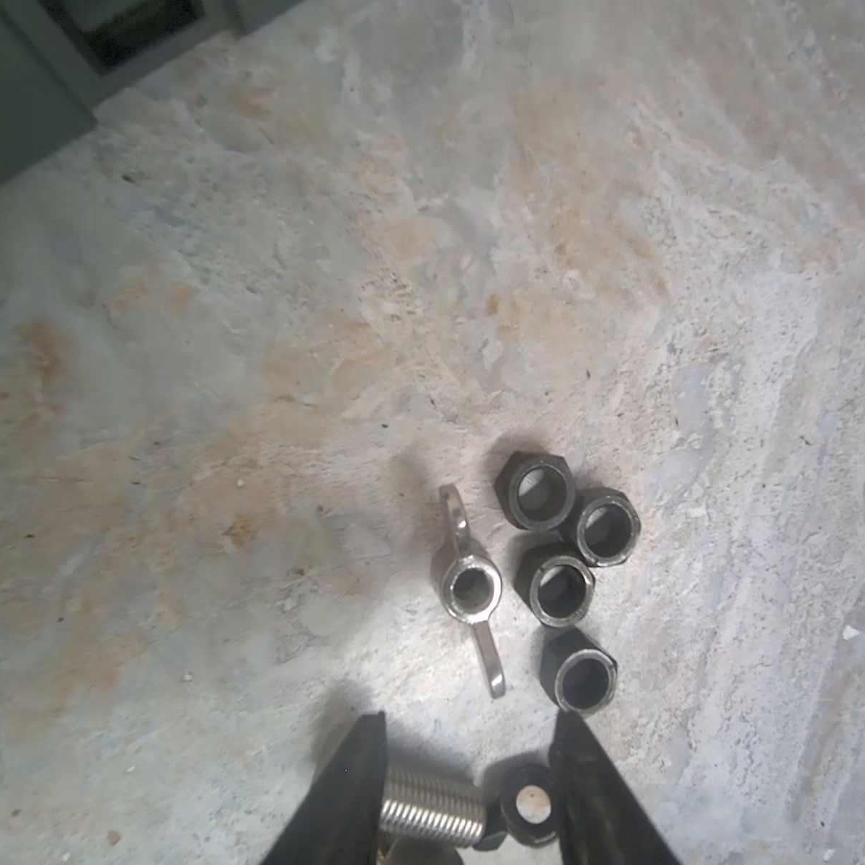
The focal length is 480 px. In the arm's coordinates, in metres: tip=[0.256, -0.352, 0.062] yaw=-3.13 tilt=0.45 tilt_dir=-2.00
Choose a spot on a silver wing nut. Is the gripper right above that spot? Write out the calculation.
Silver wing nut: pixel (468, 592)
Where the gripper would land: (428, 628)
Error right in the image ≈ 0.011 m
Error up in the image ≈ 0.011 m
Image right, in the arm's axes = (cos(yaw), sin(yaw)) = (cos(-3.13), sin(-3.13)) = (-1.000, -0.012)
Image up, in the arm's axes = (-sin(yaw), cos(yaw)) = (0.012, -1.000)
Move = error right * image right + error up * image up = 0.011 * (-1.000, -0.012) + 0.011 * (0.012, -1.000) = (-0.011, -0.011) m
Target = tip + move = (0.256, -0.352) + (-0.011, -0.011) = (0.245, -0.363) m
Distance to move = sqrt((-0.011)^2 + (-0.011)^2) = 0.016 m
Lined up (within 0.02 m)? 0.016 < 0.02, so yes
